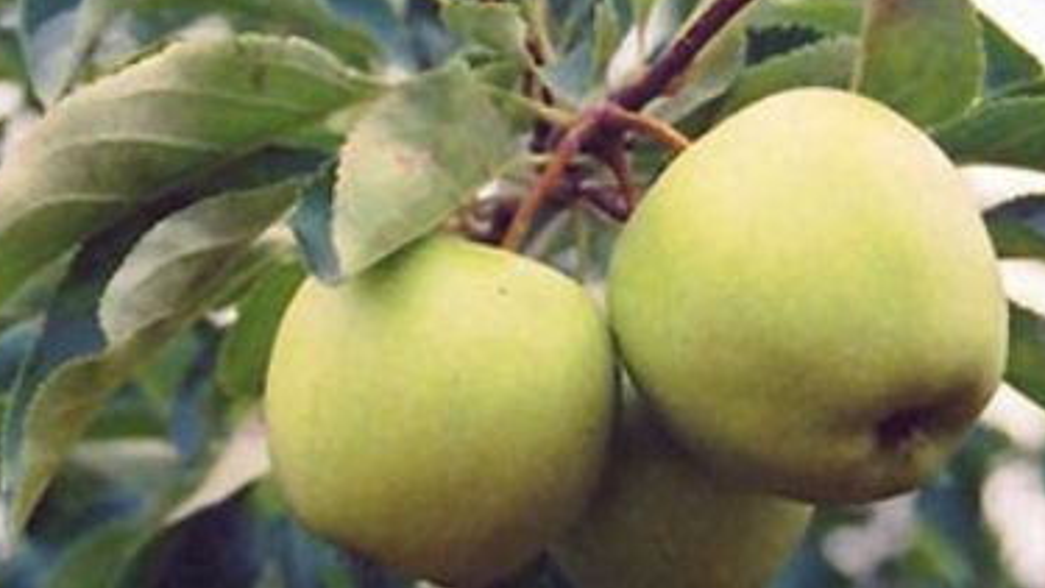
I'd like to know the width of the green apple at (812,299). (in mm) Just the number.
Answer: 69
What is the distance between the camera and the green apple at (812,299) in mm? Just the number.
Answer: 685
